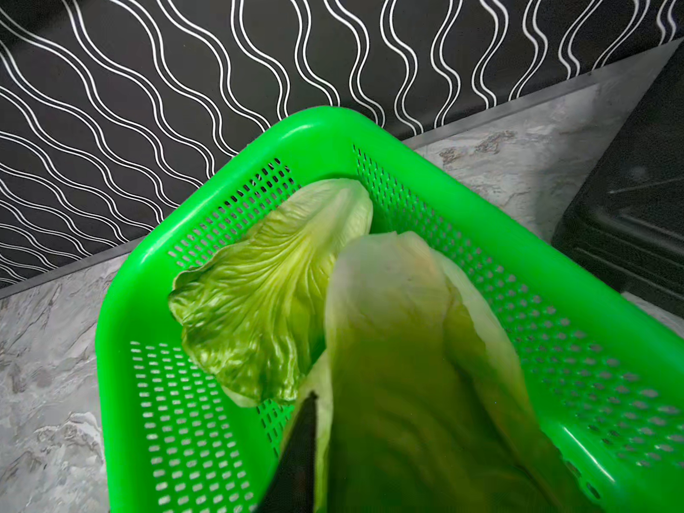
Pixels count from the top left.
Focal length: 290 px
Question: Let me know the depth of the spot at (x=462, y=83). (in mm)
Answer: 312

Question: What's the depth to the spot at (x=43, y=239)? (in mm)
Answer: 422

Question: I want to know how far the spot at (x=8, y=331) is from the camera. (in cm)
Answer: 42.0

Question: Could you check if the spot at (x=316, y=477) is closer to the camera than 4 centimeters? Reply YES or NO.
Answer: NO

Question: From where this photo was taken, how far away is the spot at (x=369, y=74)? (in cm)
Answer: 29.6

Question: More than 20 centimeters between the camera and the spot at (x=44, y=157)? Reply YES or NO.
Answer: YES

